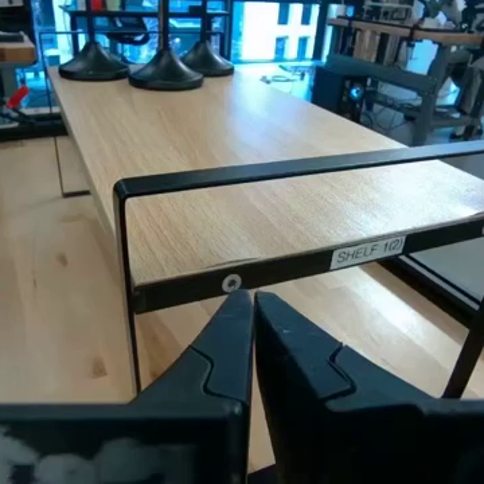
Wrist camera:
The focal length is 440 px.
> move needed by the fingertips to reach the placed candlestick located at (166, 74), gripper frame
59 mm left, 60 mm up and 314 mm forward from the fingertips.
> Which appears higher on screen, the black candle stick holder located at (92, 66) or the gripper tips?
In the shot, the black candle stick holder located at (92, 66) appears higher than the gripper tips.
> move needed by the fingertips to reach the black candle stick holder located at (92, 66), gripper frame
132 mm left, 68 mm up and 347 mm forward from the fingertips.
